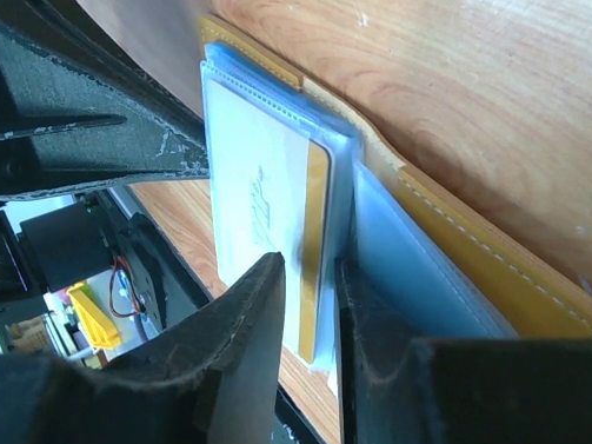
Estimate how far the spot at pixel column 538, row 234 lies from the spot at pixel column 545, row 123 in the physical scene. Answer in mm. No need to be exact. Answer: 22mm.
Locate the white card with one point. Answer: column 260, row 190
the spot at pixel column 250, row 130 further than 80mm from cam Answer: Yes.
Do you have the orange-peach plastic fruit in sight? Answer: No.
